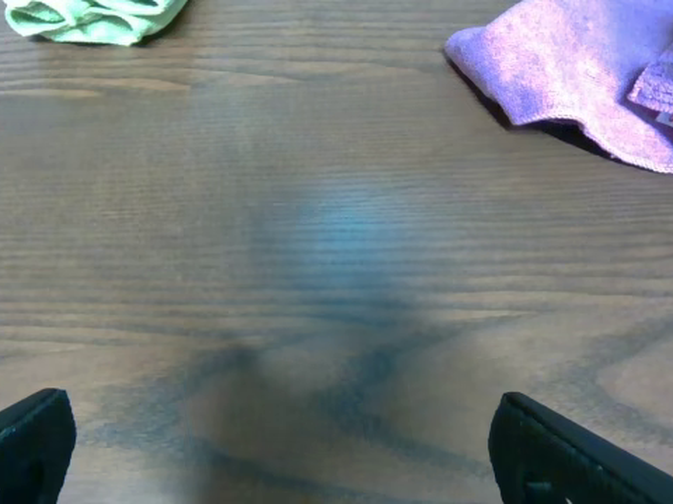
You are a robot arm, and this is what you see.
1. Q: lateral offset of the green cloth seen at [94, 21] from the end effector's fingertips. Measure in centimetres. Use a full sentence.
Taken left-right from the claw, the green cloth seen at [94, 21] is located 12.8 centimeters to the left.
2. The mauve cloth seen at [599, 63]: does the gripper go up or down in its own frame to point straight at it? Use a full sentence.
In the end effector's frame, the vertical direction toward the mauve cloth seen at [599, 63] is up.
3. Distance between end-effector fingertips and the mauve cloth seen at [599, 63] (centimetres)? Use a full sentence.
The gap between the jaw tips and the mauve cloth seen at [599, 63] is about 33.8 centimeters.
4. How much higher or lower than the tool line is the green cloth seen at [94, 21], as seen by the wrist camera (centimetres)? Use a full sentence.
From the hand camera's perspective, the green cloth seen at [94, 21] is offset from the gripper centerline by 7.8 centimeters up.
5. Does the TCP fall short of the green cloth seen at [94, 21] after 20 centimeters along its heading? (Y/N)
Y.
